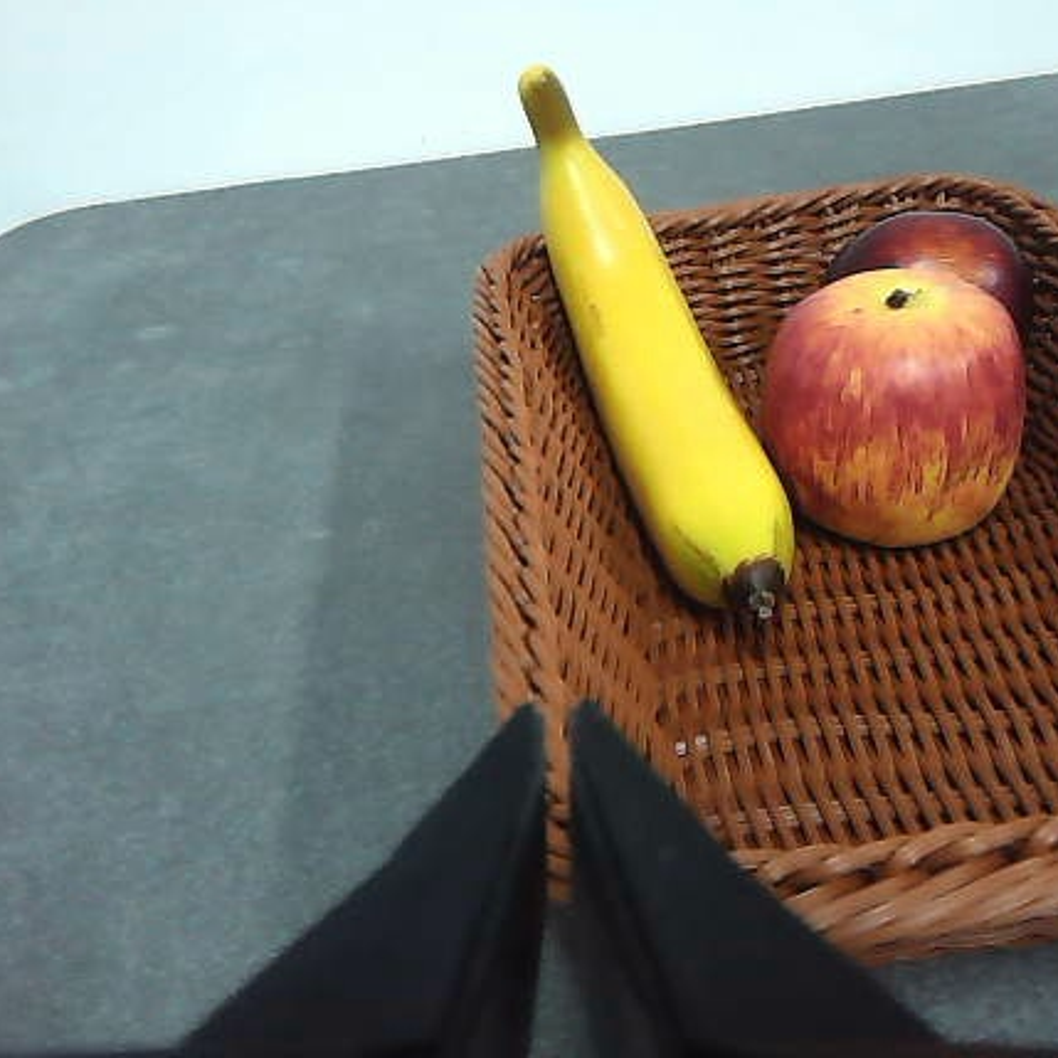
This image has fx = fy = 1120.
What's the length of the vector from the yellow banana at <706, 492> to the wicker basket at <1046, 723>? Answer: 94 mm
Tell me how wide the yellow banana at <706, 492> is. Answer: 36 mm
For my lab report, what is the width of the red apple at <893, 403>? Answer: 67 mm
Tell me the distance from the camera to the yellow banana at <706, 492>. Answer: 280 mm
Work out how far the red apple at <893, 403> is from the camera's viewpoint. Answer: 281 mm
